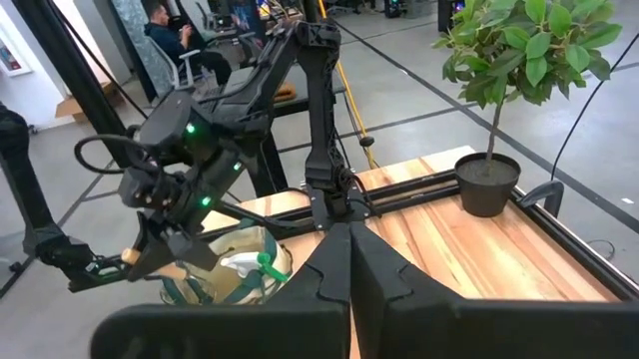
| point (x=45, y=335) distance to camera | 170 centimetres |
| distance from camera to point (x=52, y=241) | 65 centimetres |
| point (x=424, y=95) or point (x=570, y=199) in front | point (x=570, y=199) |
